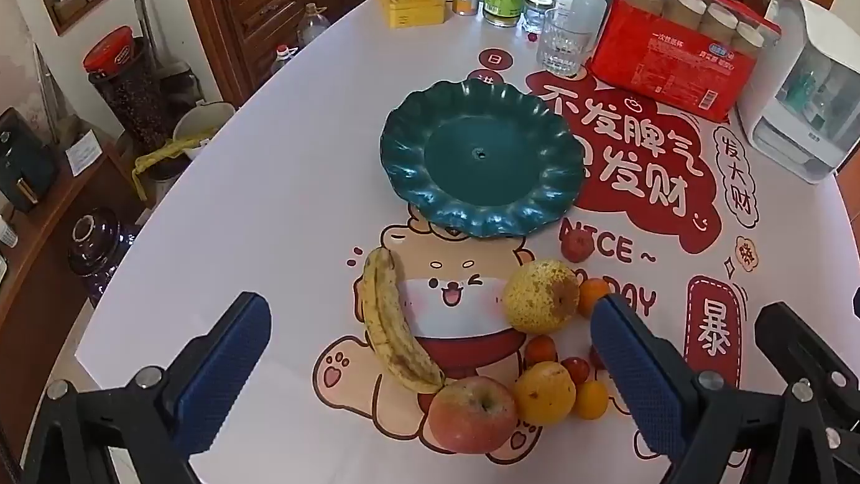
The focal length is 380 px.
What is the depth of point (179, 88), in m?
1.263
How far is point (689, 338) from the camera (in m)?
0.325
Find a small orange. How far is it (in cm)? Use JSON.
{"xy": [596, 287], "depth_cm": 32.8}
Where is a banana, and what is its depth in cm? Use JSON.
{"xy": [392, 341], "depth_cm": 29.5}
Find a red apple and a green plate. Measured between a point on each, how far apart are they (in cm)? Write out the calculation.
Red apple: at (475, 414), depth ≈ 24.2 cm
Green plate: at (478, 155), depth ≈ 45.5 cm
Offset in the image plane ≈ 20.4 cm
Depth offset = 45.5 - 24.2 = 21.3 cm
Total distance = √(offset in the image plane² + depth offset²) = √(20.4² + 21.3²) = 29.5 cm
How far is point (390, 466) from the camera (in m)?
0.260
